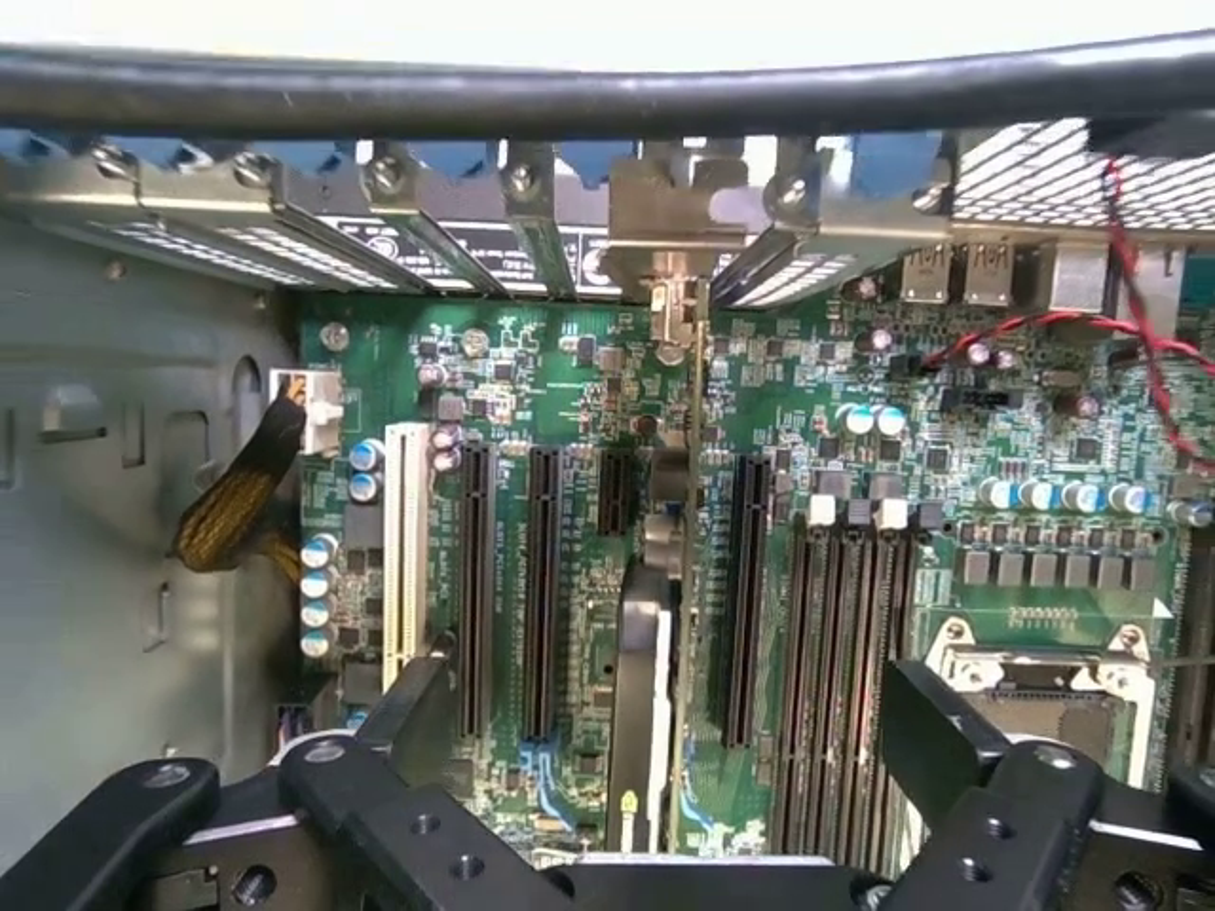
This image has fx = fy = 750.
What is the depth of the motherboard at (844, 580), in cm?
23.1
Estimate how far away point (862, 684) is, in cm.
23.0
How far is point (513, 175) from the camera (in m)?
0.110
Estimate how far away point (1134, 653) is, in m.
0.233
